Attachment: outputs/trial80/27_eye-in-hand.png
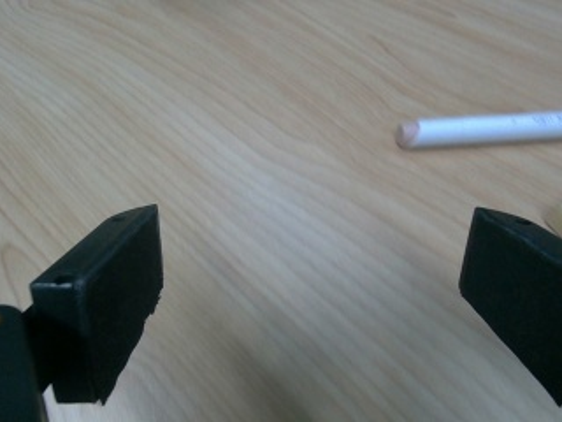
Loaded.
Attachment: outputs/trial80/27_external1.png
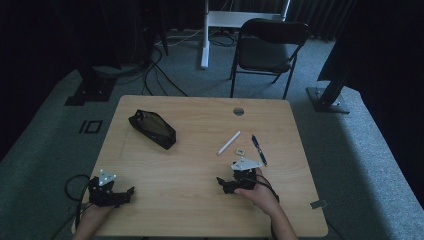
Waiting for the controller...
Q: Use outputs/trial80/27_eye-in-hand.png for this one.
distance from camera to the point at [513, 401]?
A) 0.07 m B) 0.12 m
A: B
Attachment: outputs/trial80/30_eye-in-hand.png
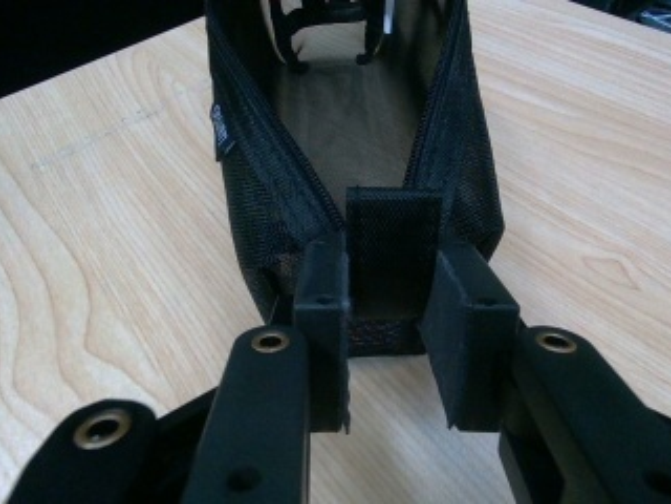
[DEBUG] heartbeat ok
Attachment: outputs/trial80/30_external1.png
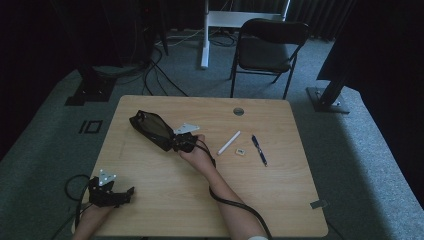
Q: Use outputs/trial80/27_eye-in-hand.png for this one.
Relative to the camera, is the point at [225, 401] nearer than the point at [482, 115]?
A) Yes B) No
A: A
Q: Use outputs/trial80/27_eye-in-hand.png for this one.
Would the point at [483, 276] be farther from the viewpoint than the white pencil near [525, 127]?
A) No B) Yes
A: A
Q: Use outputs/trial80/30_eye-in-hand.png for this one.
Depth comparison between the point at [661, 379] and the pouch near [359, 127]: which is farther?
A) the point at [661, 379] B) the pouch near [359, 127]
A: B
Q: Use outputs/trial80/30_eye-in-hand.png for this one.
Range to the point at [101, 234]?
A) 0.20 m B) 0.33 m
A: A
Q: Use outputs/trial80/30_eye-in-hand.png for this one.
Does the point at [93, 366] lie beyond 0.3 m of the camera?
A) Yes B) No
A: B
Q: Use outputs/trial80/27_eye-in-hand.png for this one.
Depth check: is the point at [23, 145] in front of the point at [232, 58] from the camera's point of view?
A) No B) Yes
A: B
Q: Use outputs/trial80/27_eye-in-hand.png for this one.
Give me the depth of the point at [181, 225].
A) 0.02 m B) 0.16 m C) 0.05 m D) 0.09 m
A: B
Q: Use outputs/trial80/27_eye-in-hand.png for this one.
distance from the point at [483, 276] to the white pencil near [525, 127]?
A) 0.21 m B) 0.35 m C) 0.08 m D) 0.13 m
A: D
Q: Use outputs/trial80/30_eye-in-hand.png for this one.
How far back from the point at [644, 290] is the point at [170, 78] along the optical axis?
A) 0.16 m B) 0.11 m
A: B
